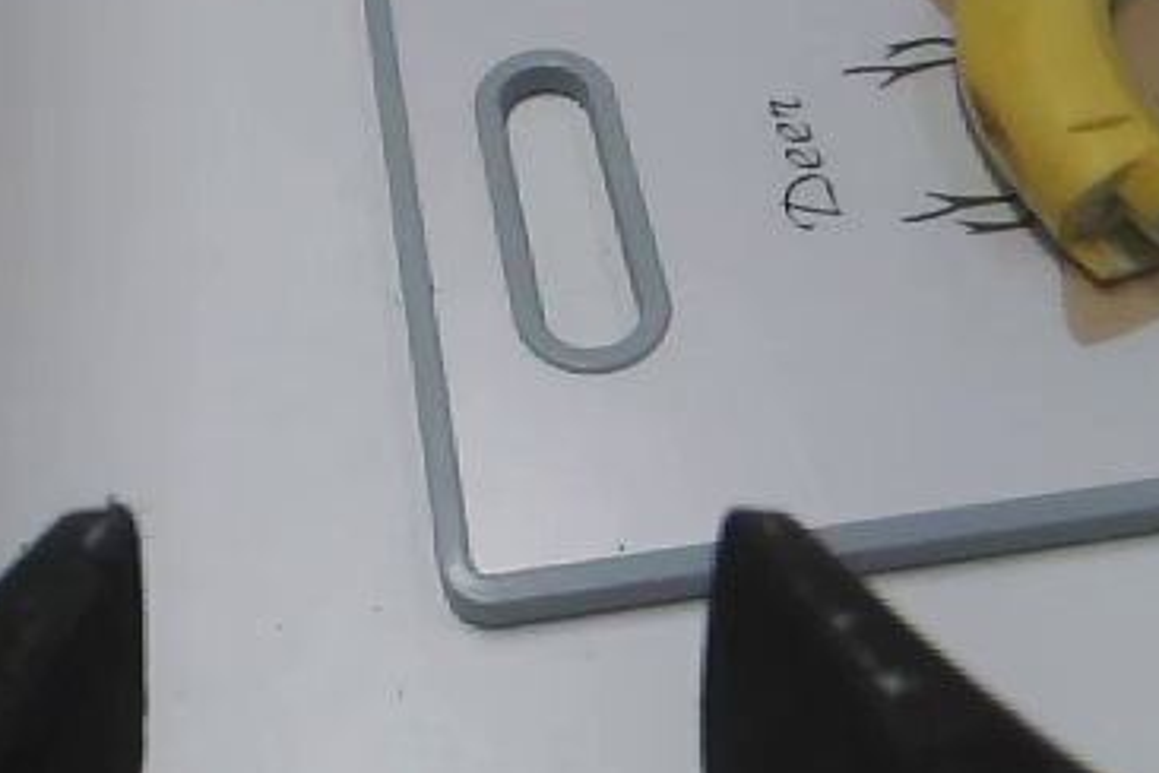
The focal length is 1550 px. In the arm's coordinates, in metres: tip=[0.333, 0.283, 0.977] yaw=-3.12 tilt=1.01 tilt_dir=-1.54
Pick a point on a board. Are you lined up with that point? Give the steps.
Board: at (764, 419)
Where the gripper would land if lowered vertically: below the picture
Gap right in the picture ≈ 0.083 m
Gap up in the picture ≈ 0.140 m
Picture right, in the arm's axes = (cos(yaw), sin(yaw)) = (cos(-3.12), sin(-3.12)) = (-1.000, -0.022)
Picture up, in the arm's axes = (-sin(yaw), cos(yaw)) = (0.022, -1.000)
Move = gap right × picture right + gap up × picture up = 0.083 × (-1.000, -0.022) + 0.140 × (0.022, -1.000) = (-0.080, -0.142) m
New position = tip + move = (0.333, 0.283) + (-0.080, -0.142) = (0.253, 0.141) m
Length of the move = √((-0.080)² + (-0.142)²) = 0.163 m
Lined up (within 0.02 m)? 0.163 ≥ 0.02, so no
